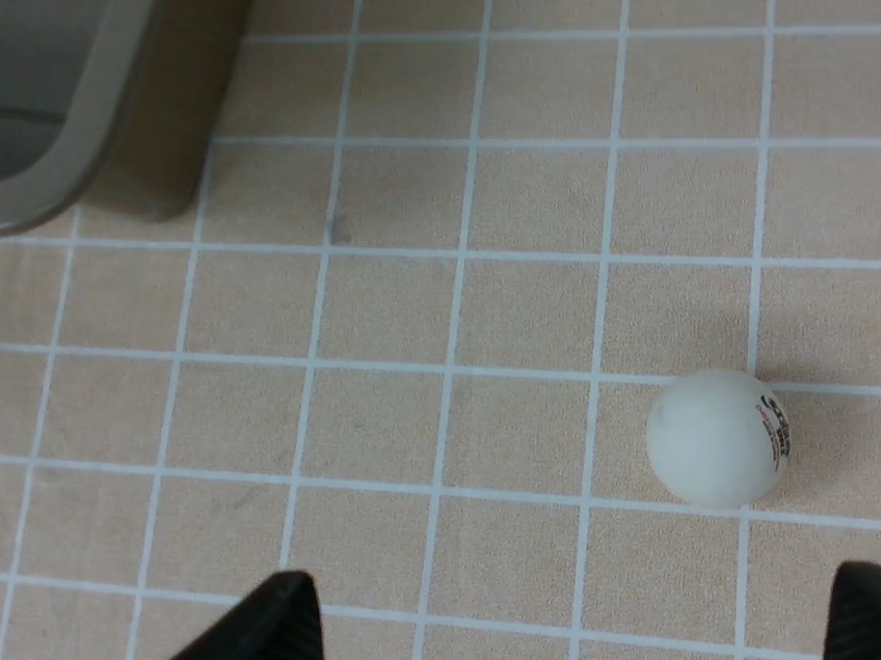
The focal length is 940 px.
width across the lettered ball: 3.8 centimetres.
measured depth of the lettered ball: 24.8 centimetres.
